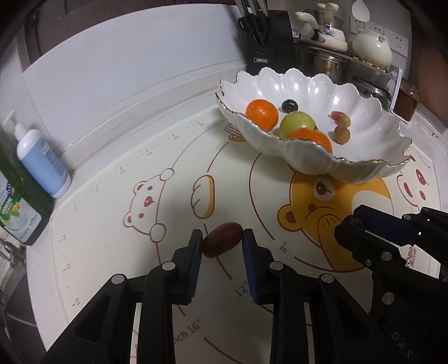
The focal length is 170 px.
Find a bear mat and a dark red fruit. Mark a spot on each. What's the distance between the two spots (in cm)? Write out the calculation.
Bear mat: at (182, 252), depth ≈ 9.5 cm
Dark red fruit: at (222, 243), depth ≈ 11.6 cm
Offset across the image ≈ 2.4 cm
Depth offset = 11.6 − 9.5 = 2.1 cm
Straight-line distance = √(offset across the image² + depth offset²) = √(2.4² + 2.1²) = 3.2 cm
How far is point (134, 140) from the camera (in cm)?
27.5
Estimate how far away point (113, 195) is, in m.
0.20
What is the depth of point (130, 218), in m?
0.17
